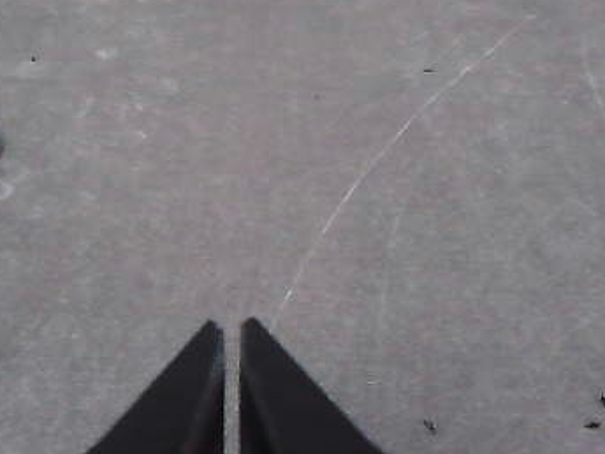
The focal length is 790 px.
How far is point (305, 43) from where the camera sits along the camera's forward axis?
1.560ft

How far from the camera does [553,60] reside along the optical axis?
485mm

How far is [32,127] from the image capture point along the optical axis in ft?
1.223

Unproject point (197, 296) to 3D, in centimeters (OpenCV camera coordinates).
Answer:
(-3.9, 2.6, 29.5)

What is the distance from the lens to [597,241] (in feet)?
1.141

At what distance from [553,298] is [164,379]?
24.2 centimetres

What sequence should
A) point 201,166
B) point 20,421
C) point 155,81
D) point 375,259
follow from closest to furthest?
1. point 20,421
2. point 375,259
3. point 201,166
4. point 155,81

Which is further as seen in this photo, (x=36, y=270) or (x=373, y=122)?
(x=373, y=122)

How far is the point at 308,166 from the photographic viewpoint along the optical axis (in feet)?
1.214

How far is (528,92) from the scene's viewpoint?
0.448 meters

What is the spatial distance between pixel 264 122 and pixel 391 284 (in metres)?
0.125

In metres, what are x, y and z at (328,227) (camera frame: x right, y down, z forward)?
(0.011, 0.000, 0.335)

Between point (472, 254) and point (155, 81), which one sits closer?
point (472, 254)

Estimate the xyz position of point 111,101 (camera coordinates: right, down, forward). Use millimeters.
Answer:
(-98, -65, 399)

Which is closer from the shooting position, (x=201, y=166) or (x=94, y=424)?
(x=94, y=424)

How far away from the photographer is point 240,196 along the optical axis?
347 millimetres

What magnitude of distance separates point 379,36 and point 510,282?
0.223 m

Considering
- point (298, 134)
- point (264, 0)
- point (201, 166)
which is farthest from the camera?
point (264, 0)

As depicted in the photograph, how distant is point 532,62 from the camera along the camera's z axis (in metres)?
0.480

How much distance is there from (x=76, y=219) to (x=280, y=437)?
25.3cm

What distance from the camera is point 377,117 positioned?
0.412 meters

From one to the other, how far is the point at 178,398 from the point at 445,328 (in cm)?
21.2

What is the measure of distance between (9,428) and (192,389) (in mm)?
167
